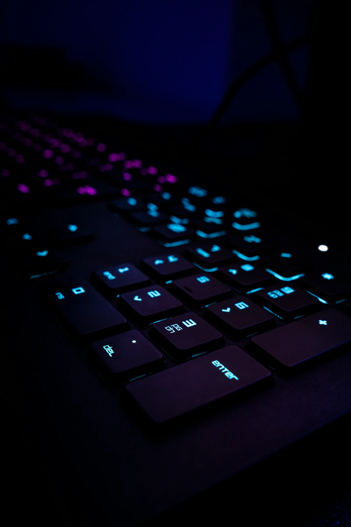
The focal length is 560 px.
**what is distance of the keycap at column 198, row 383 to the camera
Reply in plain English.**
In camera coordinates, the keycap at column 198, row 383 has a depth of 124 mm.

